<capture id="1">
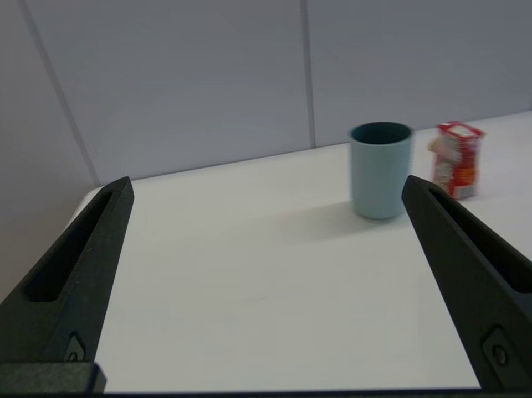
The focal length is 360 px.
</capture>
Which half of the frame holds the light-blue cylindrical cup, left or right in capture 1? right
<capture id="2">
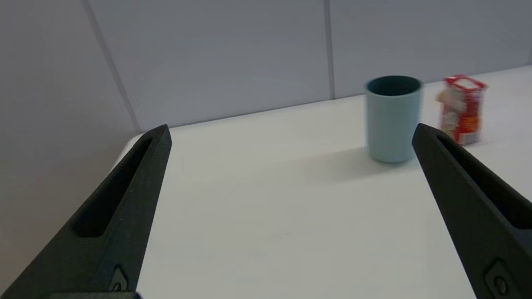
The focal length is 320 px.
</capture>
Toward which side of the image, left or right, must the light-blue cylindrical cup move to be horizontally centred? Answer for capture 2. left
